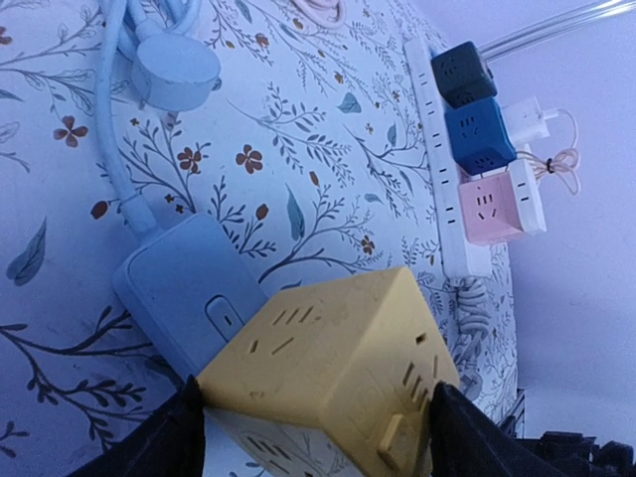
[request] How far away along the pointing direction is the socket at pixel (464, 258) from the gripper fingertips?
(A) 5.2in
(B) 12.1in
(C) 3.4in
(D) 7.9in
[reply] D
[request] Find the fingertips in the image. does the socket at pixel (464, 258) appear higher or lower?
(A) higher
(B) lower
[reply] A
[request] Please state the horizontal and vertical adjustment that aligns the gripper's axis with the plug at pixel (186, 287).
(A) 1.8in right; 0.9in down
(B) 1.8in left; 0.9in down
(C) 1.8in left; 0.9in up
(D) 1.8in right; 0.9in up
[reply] C
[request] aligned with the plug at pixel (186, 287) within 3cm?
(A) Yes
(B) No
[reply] B
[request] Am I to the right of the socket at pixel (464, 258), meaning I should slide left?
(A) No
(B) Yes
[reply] A
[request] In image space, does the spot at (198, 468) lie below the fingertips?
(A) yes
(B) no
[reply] A
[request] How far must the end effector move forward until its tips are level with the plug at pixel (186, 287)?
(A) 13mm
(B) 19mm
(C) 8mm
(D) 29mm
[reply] D
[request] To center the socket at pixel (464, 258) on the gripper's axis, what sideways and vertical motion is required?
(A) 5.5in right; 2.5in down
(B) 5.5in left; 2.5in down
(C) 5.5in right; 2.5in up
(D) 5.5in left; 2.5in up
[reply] A
